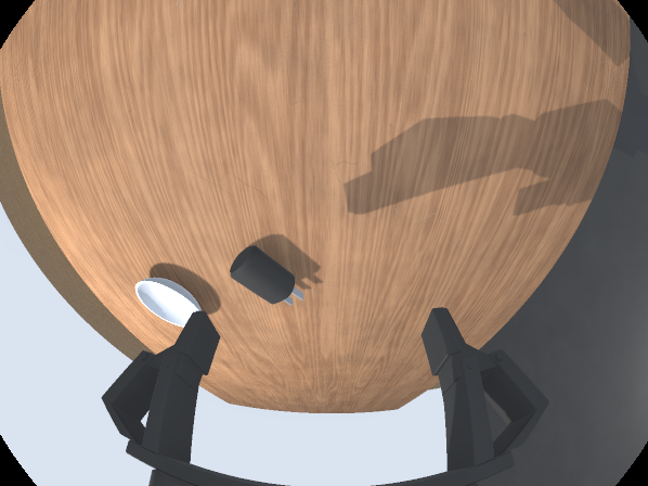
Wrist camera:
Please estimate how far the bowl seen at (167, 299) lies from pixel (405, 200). 25.7 centimeters.
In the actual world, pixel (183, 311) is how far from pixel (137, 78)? 23.2 centimeters.
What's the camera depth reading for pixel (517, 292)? 21.0 centimeters.
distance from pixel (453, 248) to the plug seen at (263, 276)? 14.4 centimeters.
